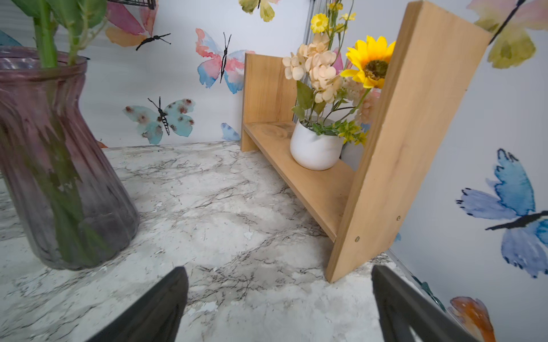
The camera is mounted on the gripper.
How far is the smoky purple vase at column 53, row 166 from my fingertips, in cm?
~21.9 cm.
